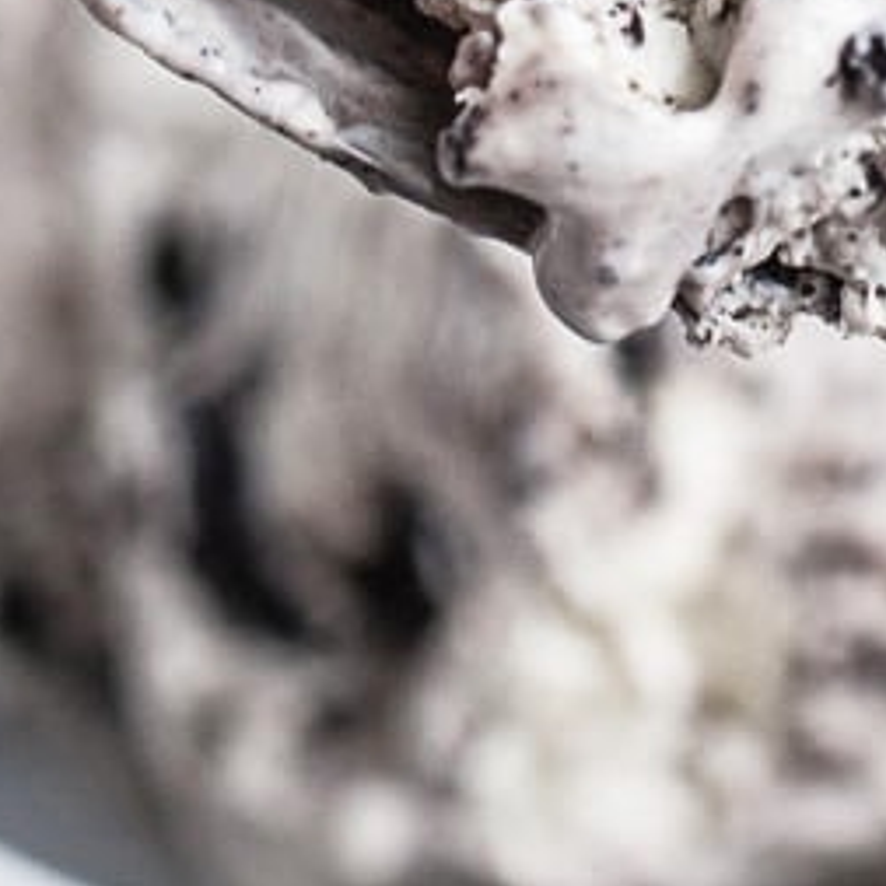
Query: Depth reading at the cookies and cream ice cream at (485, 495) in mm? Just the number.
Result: 372
